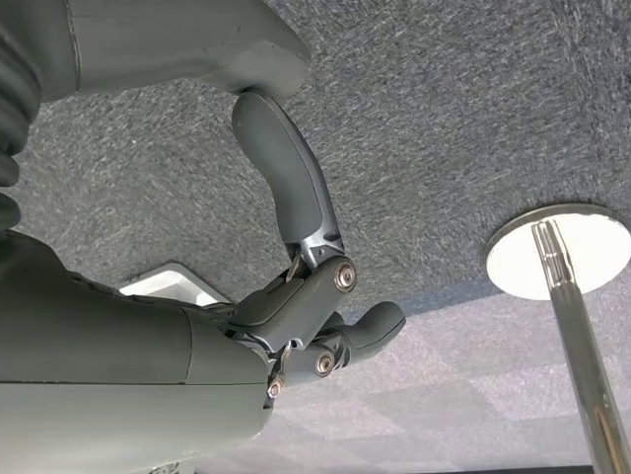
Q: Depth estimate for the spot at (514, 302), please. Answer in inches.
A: 50.0 in
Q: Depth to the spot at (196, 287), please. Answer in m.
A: 1.392 m
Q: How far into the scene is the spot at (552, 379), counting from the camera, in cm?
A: 163.7 cm
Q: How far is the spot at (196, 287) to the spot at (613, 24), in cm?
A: 120.7 cm
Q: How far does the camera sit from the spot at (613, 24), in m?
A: 0.659 m
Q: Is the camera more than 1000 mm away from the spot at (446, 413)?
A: yes
